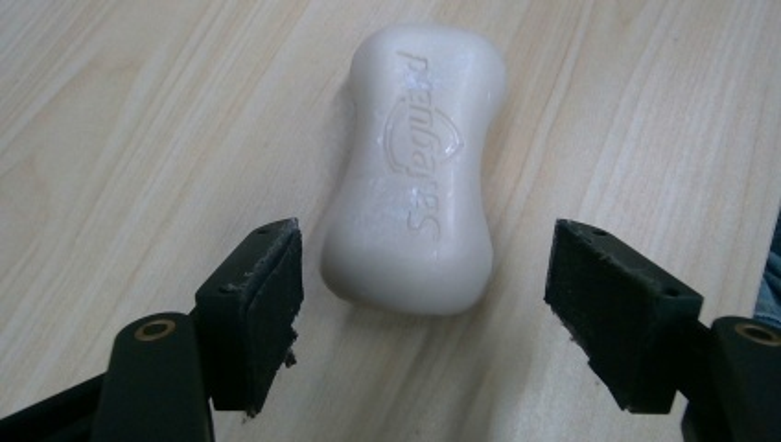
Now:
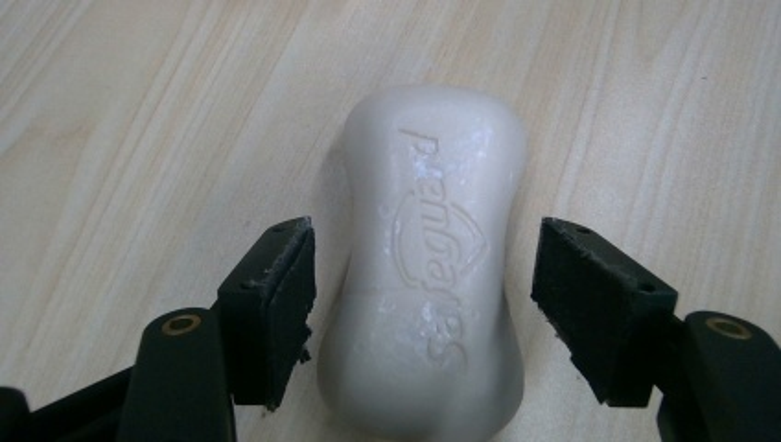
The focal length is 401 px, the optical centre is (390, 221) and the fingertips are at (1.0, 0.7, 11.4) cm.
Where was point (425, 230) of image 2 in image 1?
[412, 129]
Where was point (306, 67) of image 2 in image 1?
[325, 19]
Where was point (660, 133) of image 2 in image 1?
[632, 85]
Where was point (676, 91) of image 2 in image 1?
[649, 49]
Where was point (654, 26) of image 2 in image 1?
out of view
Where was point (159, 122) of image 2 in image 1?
[198, 60]
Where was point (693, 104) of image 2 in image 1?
[665, 61]
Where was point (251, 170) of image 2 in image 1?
[272, 102]
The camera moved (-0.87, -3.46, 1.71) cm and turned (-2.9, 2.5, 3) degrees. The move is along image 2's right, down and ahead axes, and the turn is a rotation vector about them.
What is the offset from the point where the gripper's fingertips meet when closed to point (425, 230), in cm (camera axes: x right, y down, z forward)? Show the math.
Same point in image 1: (412, 129)
Lens distortion: small
Corrected for the turn = (412, 129) rotated by (2.9, -2.5, -3) degrees = (389, 107)
Parallax in y = 107 - 230 = -123 px
Pixels from centre = 107 - 221 = -114 px
Depth = (focal length × move down - pixels from centre × move ahead) / parallax = (401 × (-3.46) - (-114) × 1.71) / (-123) = (-1387.46 - (-194.94)) / (-123) = -1192.52 / (-123) = 9.7 cm
Right of the camera = (x - centre x) × depth / focal length = (425 - 390) × 9.7 / 401 = 0.8 cm
Down from the camera = (y - centre y) × depth / focal length = (230 - 221) × 9.7 / 401 = 0.2 cm
Offset = (right, down, depth) - fingertips = (0.8, 0.2, 9.7) - (1.0, 0.7, 11.4) = (-0.2, -0.5, -1.7) cm
Between the fingers? yes
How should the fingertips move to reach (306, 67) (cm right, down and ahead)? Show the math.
Same point in image 1: (325, 19)
Lens distortion: small
Corrected for the turn = (325, 19) rotated by (2.9, -2.5, -3) degrees = (293, -5)
Parallax in y = -5 - 67 = -72 px
Pixels from centre = -5 - 221 = -226 px
Depth = (focal length × move down - pixels from centre × move ahead) / parallax = (401 × (-3.46) - (-226) × 1.71) / (-72) = (-1387.46 - (-386.46)) / (-72) = -1001 / (-72) = 13.9 cm
Right of the camera = (x - centre x) × depth / focal length = (306 - 390) × 13.9 / 401 = -2.9 cm
Down from the camera = (y - centre y) × depth / focal length = (67 - 221) × 13.9 / 401 = -5.3 cm
Offset = (right, down, depth) - fingertips = (-2.9, -5.3, 13.9) - (1.0, 0.7, 11.4) = (-3.9, -6.0, 2.5) cm
Between the fingers? no
